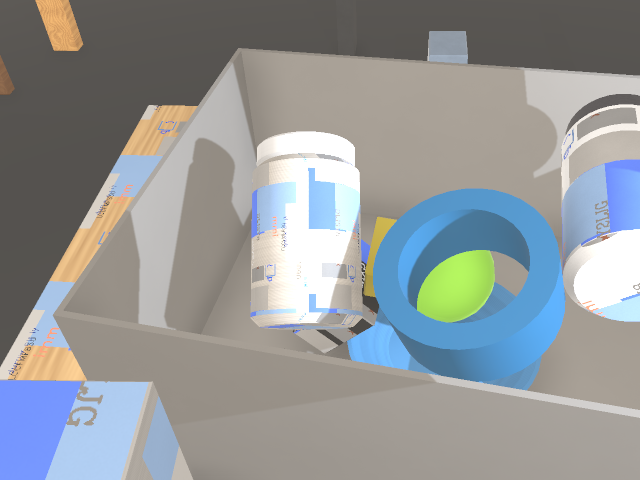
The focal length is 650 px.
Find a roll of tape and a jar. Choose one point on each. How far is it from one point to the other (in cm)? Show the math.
Roll of tape: pixel (455, 234), depth ≈ 41.9 cm
Jar: pixel (306, 233), depth ≈ 41.2 cm
Difference in the image plane ≈ 9.6 cm
Depth difference = 41.9 − 41.2 = 0.7 cm
Total distance = √(difference in the image plane² + depth difference²) = √(9.6² + 0.7²) = 9.6 cm
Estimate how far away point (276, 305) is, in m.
0.408
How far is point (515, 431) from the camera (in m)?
0.317
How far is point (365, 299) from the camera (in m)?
0.487
